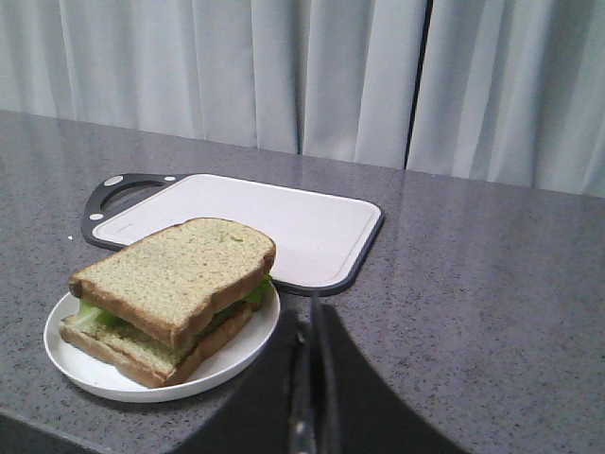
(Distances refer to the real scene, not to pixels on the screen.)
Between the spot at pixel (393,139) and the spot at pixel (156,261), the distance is 529mm.
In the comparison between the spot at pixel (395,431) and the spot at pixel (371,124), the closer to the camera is the spot at pixel (395,431).
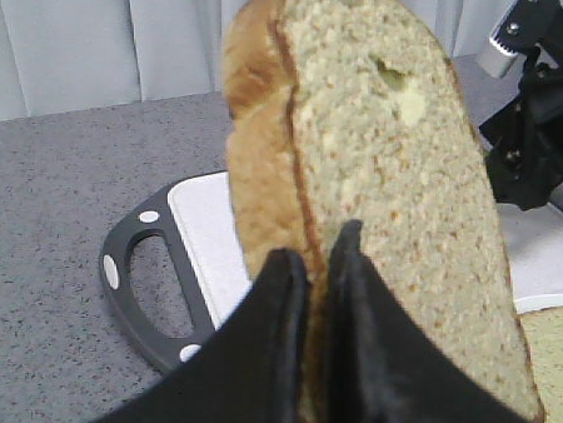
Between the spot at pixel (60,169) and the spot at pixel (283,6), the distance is 482mm.
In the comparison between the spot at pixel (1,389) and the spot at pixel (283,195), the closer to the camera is the spot at pixel (283,195).
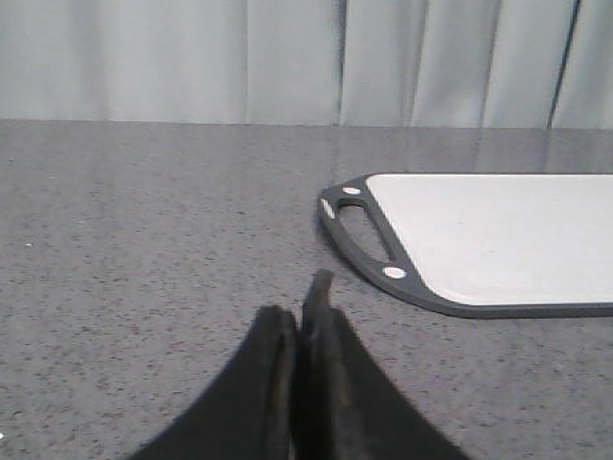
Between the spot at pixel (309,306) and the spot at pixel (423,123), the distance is 725mm.
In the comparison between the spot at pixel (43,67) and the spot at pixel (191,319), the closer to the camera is the spot at pixel (191,319).
